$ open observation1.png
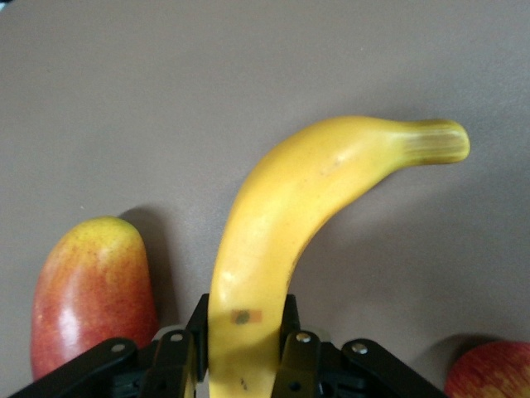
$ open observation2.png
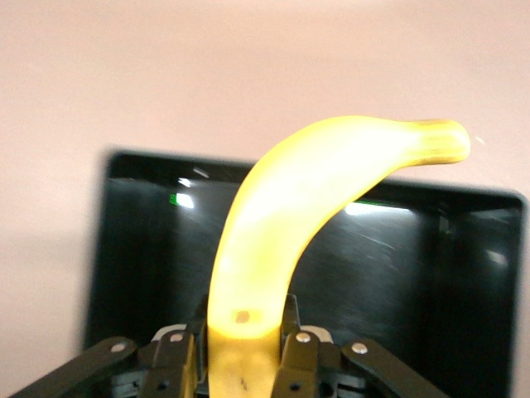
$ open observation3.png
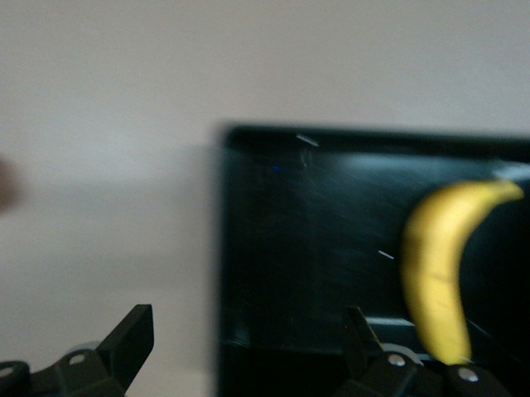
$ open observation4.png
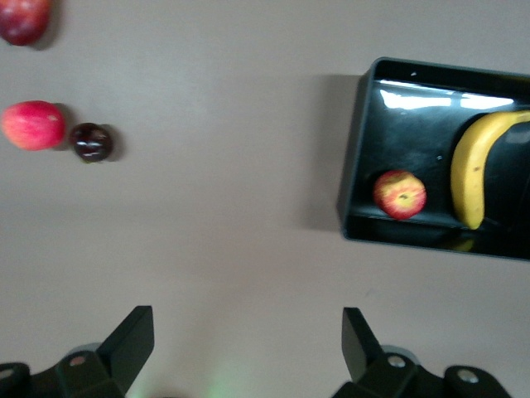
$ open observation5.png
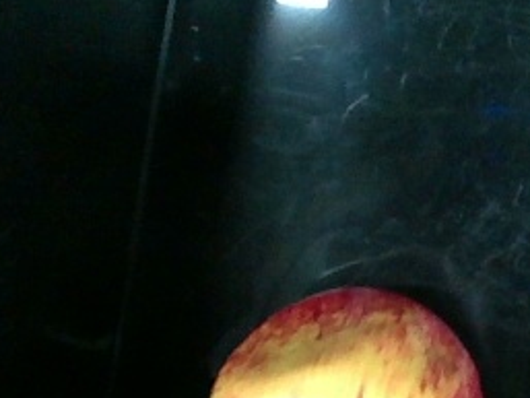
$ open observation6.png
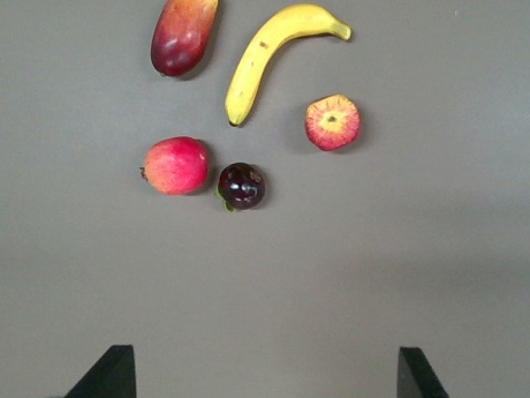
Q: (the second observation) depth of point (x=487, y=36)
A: 33.2 cm
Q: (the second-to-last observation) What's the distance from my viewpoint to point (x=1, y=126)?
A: 18.1 cm
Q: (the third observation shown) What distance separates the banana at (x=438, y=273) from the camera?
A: 29.0 cm
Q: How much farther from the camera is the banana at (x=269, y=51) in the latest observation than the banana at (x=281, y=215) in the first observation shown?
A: 43.4 cm
